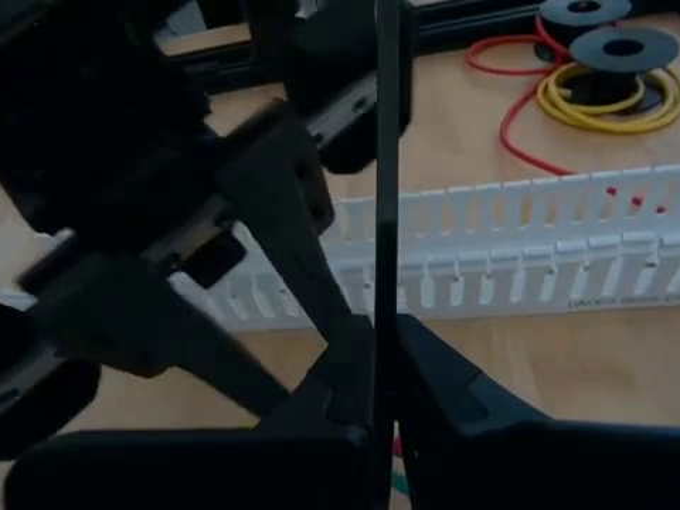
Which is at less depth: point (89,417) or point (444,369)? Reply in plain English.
Comparing point (89,417) and point (444,369), the smaller distance from the camera belongs to point (444,369).

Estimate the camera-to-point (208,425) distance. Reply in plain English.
Point (208,425) appears at a camera distance of 9.1 inches.

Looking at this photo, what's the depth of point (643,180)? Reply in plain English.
Point (643,180) appears at a camera distance of 9.3 inches.

